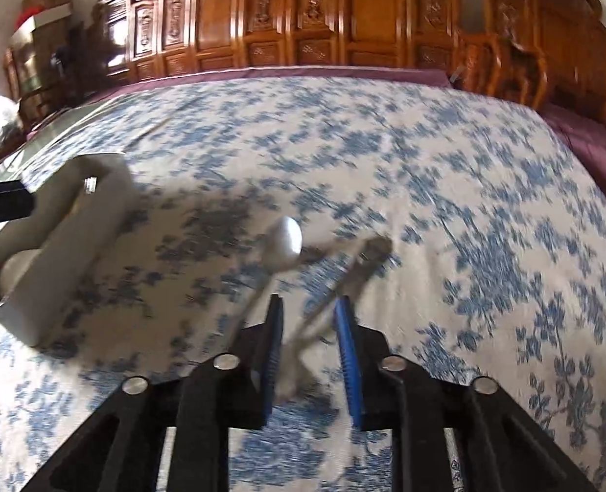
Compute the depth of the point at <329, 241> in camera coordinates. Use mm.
around 233 mm
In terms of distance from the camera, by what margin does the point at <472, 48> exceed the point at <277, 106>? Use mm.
around 211 mm
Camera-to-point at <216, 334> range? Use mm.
around 183 mm
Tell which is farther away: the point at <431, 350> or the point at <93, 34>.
the point at <93, 34>
